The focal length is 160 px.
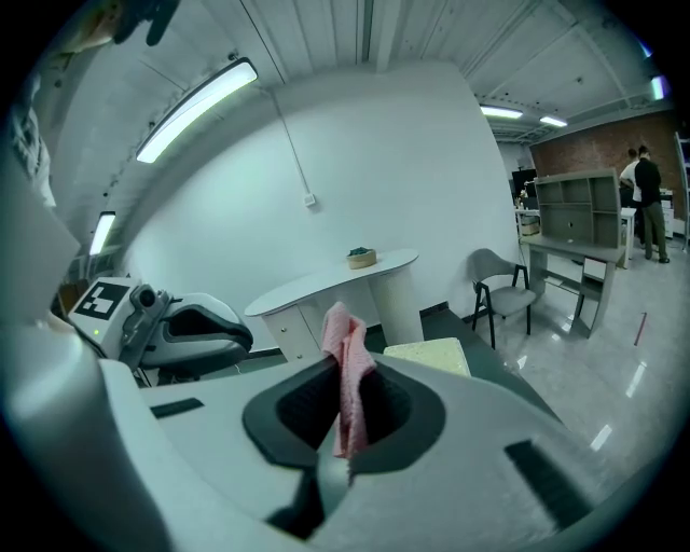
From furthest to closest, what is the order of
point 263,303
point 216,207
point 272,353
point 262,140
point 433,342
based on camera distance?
point 272,353, point 216,207, point 262,140, point 263,303, point 433,342

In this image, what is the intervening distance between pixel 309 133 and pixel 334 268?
1.209 metres

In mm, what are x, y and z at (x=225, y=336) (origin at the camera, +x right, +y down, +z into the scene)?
(-100, 55, 111)

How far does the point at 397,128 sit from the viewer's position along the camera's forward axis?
1.109 m

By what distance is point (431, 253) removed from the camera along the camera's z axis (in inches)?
53.32

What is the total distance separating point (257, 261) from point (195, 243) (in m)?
0.833

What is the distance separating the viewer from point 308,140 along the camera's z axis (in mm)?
1158

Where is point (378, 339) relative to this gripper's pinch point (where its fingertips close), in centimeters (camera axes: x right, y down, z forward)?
(31.7, 59.8, 135.5)

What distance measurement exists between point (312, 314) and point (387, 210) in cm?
100.6

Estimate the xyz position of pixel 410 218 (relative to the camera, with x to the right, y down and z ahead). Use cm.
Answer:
(54.3, -44.8, 129.2)

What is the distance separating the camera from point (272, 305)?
35.58 inches

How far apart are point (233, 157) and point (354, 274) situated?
1.602 m

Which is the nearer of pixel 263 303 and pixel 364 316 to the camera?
pixel 263 303

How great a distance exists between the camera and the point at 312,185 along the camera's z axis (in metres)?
1.253

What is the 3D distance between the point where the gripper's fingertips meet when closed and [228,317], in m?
0.101

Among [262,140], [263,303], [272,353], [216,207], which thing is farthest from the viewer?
[272,353]

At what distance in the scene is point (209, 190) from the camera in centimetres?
125.3

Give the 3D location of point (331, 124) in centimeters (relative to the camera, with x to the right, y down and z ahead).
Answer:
(-12.9, -126.6, 111.8)

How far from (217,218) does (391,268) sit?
167.9 cm

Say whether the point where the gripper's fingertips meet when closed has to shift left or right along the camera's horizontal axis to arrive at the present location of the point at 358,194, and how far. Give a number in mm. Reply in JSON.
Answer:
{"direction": "right", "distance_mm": 106}

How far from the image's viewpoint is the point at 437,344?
0.634m

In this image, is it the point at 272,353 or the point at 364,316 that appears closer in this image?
the point at 364,316

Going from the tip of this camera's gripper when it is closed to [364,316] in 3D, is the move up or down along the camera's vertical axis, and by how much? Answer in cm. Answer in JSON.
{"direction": "down", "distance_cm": 38.3}

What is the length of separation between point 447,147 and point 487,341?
1865mm

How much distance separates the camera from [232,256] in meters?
1.404

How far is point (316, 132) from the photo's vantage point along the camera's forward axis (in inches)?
44.80

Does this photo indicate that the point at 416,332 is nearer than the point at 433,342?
No
